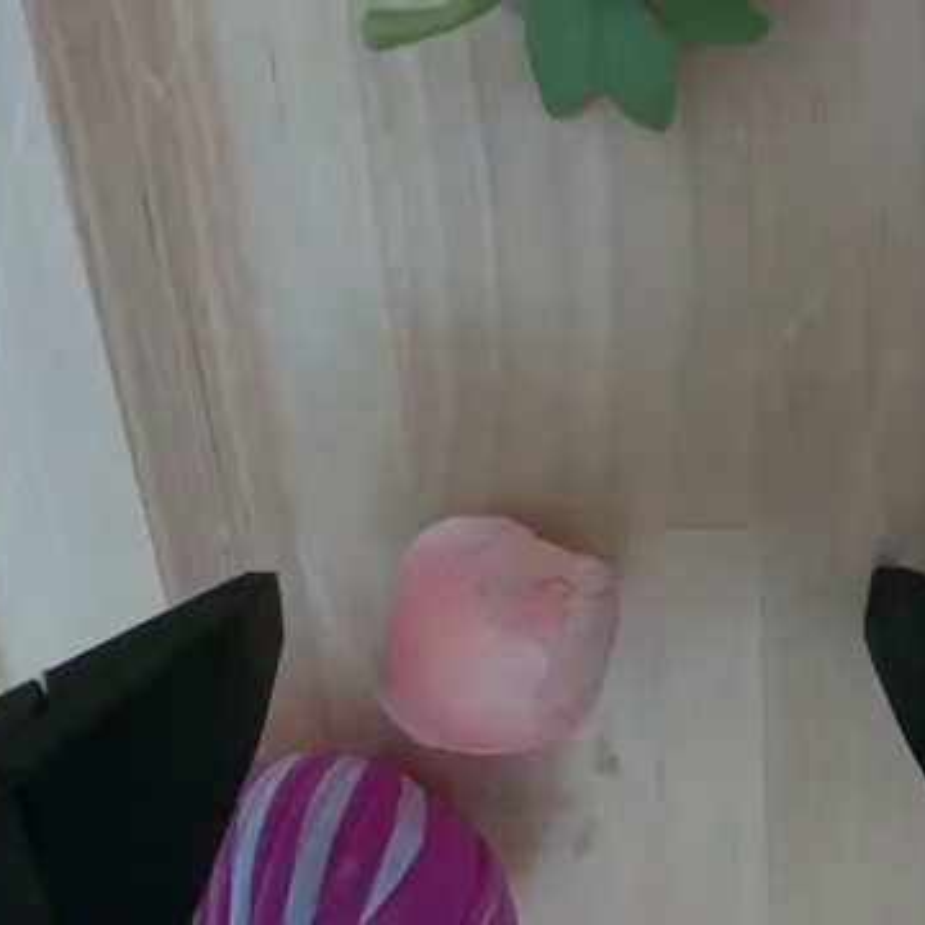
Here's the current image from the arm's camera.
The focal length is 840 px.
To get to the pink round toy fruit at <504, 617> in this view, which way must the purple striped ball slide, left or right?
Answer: right
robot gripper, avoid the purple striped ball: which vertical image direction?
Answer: up
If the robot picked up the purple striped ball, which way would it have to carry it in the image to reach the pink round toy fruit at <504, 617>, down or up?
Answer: up
